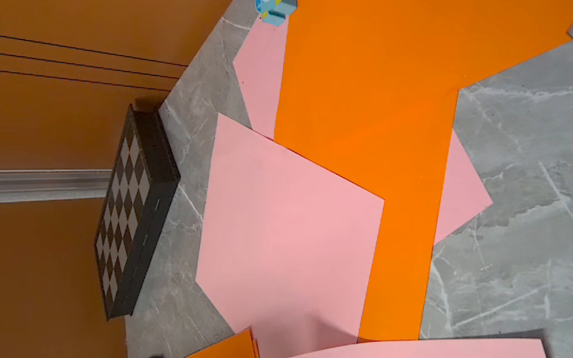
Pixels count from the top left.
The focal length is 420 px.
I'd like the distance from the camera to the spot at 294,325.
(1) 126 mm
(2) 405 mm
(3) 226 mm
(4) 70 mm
2
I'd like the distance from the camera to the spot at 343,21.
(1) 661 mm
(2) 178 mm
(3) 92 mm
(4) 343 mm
4
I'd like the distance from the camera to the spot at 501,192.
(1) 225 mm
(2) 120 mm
1
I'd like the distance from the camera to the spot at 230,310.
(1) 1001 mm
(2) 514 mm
2
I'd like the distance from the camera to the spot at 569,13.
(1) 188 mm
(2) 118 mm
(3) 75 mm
1
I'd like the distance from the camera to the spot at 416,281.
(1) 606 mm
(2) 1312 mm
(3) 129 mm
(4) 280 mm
4
